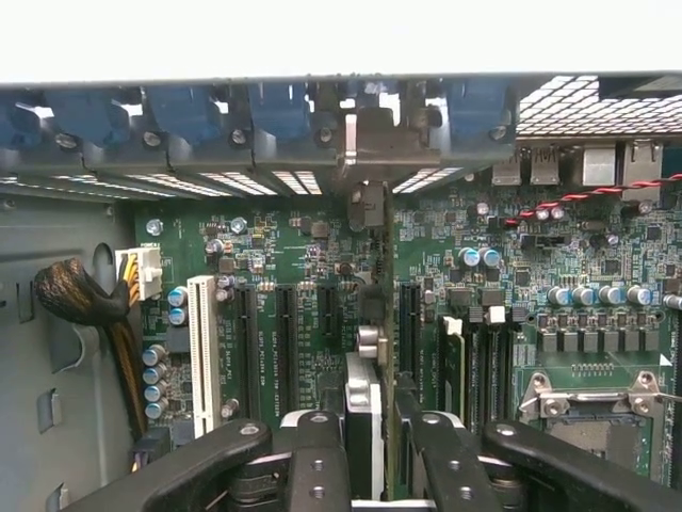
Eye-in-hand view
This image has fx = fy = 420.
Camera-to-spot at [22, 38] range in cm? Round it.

6

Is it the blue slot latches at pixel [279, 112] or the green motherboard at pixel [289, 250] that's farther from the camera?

green motherboard

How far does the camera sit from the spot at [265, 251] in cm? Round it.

21

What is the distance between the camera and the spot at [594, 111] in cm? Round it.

14

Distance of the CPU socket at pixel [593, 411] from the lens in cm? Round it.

21

